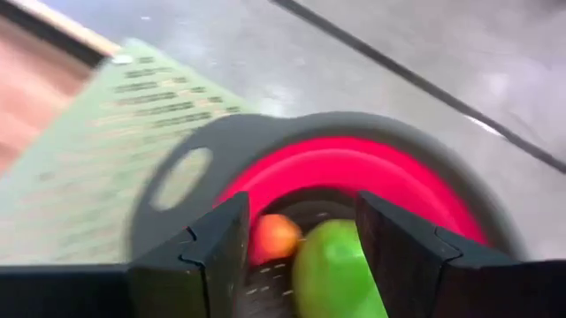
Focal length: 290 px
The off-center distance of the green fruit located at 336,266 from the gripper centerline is 18 mm to the right.
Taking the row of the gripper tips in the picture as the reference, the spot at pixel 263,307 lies below it.
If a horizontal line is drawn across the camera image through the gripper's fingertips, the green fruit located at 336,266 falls below it.
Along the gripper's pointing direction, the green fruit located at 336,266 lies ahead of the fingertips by 23 mm.
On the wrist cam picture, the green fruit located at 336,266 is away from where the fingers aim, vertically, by 49 mm down.
